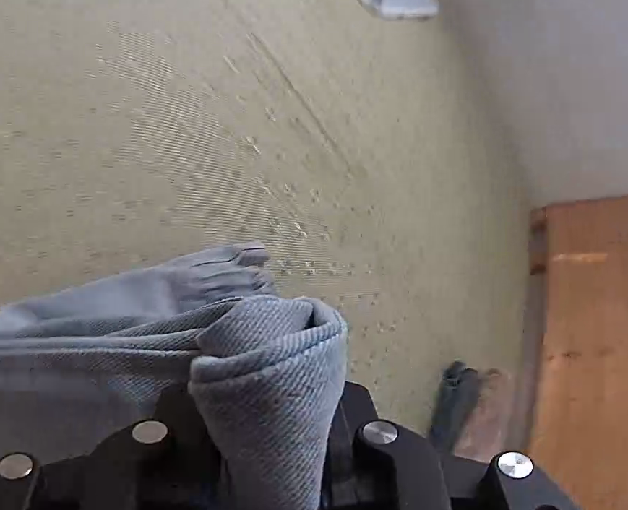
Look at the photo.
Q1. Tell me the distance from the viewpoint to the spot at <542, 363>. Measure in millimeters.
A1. 1263 millimeters from the camera.

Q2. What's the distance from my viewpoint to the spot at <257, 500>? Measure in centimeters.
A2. That's 7.4 centimeters.

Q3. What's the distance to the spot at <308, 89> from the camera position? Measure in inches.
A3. Around 19.1 inches.

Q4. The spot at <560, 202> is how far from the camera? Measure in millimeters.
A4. Depth: 1568 millimeters.

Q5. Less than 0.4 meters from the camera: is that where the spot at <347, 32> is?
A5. Nope

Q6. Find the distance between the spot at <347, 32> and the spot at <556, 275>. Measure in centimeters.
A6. My estimate is 123.5 centimeters.

